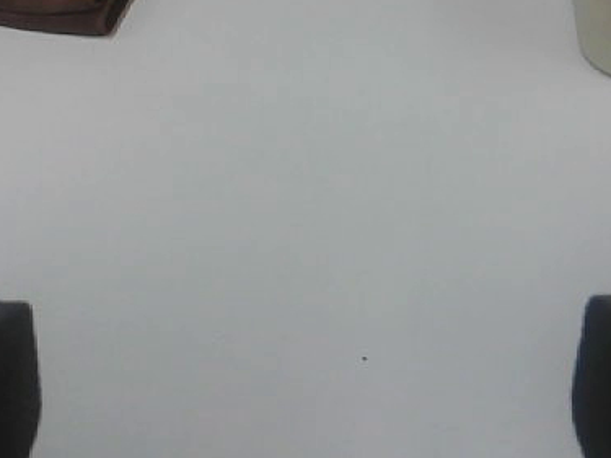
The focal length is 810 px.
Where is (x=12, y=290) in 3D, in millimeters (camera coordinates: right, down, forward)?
(-141, 29, 400)

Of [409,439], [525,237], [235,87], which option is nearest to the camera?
[409,439]

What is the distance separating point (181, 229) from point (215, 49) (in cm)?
12.9

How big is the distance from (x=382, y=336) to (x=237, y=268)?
7.8 centimetres

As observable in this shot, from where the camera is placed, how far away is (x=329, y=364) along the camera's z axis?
1.229 ft

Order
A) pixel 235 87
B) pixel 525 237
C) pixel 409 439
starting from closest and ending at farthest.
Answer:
pixel 409 439
pixel 525 237
pixel 235 87

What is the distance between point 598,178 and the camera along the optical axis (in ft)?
1.40

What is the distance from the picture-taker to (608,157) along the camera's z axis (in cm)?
43.4

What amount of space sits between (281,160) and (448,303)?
0.390 ft

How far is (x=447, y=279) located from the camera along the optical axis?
396 mm

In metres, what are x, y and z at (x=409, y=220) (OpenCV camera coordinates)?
(0.053, -0.004, 0.415)

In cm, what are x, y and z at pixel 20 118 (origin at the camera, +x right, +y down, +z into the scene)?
(-16.2, -6.3, 46.1)

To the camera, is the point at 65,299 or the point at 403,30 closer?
the point at 65,299

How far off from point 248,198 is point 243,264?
0.131ft

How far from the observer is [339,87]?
46.7 cm

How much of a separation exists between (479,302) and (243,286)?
0.11m

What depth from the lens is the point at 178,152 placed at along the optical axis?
44.4 centimetres

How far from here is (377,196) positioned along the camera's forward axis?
1.391ft

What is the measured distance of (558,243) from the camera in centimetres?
40.6

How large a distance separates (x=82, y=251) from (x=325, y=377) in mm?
138

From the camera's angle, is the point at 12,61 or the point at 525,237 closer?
the point at 525,237

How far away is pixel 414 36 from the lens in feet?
1.60
